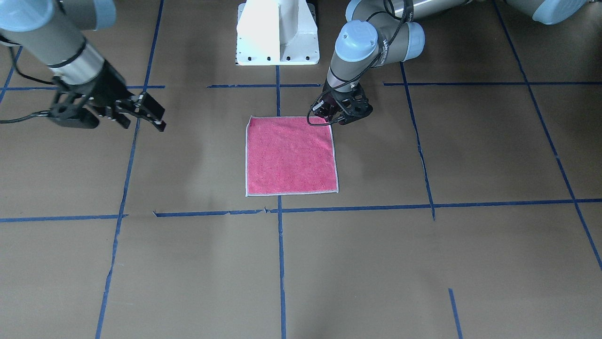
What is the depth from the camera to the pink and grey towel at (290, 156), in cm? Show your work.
Opposite edges: (245, 156), (336, 156)
Actual size: about 24.9 cm
Size in the image = 336 - 245 = 91 px
Focal length: about 320 px
Depth = focal length * actual size / size in the image = 320 * 24.9 / 91 = 87.6 cm
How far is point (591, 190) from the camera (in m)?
0.89
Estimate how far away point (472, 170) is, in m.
0.91
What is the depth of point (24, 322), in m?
0.71
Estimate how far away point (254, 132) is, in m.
0.92
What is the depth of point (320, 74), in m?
1.02
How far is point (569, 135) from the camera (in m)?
0.97
